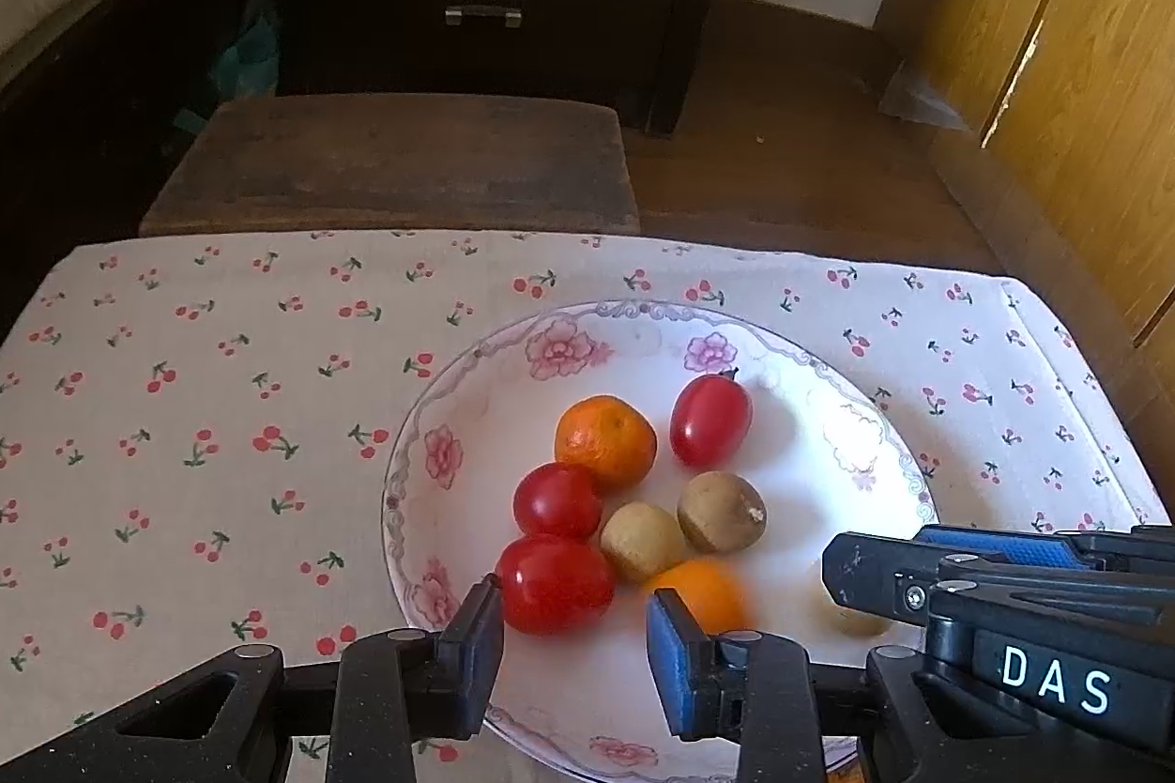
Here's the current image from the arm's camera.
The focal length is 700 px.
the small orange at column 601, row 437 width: 3.4 centimeters
